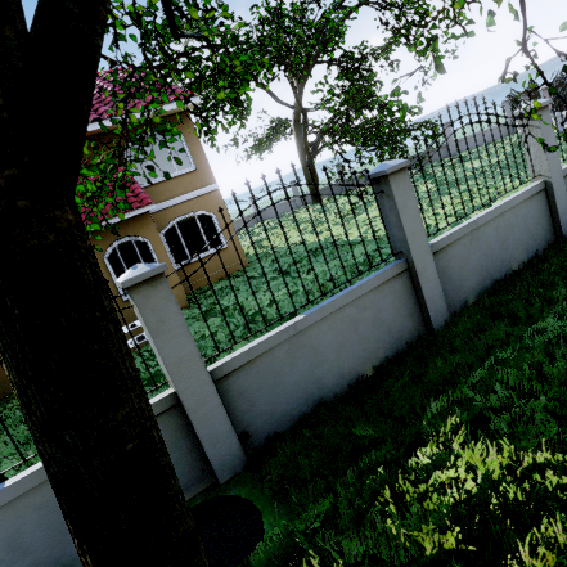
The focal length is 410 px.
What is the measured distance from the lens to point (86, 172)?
15.5 ft

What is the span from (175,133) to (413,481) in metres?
4.88

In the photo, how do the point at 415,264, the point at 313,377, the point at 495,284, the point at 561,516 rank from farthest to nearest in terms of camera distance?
the point at 495,284 → the point at 415,264 → the point at 313,377 → the point at 561,516

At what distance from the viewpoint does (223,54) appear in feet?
17.4

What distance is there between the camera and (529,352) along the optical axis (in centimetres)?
485

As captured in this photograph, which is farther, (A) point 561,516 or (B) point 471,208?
(B) point 471,208

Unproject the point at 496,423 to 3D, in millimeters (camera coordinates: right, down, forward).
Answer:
(1971, 1292, 3872)

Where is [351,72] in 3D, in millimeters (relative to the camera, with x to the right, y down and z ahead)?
(4949, -15436, 30103)

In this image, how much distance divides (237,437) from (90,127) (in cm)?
1154

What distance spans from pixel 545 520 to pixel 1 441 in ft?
28.9

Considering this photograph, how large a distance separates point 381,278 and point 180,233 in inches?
407

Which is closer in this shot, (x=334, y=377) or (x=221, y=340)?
(x=334, y=377)

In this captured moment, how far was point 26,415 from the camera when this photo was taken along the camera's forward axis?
1559mm

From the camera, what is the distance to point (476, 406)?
13.7 feet

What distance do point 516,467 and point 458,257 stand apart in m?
3.82

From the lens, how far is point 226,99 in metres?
28.3

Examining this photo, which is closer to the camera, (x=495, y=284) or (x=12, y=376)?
(x=12, y=376)

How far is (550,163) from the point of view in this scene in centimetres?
748

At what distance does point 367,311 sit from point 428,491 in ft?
9.15

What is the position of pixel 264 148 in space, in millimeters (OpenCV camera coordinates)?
(-1591, -10982, 33248)

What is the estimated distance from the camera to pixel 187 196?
14.6 meters

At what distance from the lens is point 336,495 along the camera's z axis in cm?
388

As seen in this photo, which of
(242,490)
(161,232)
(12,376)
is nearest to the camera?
(12,376)
